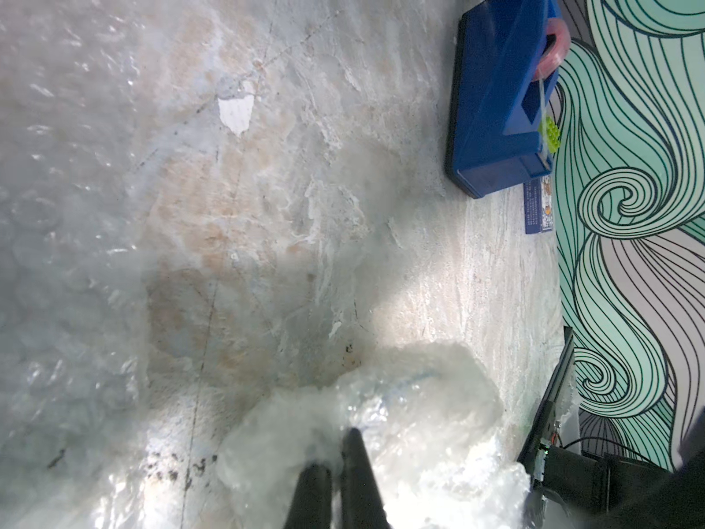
the blue box seen at (495, 100) depth (from camera) (centimetres)	24.7
the blue box seen at (495, 100)–point (673, 455) distance (centimetres)	81.2
which nearer point (557, 48) vs point (673, 455)	point (557, 48)
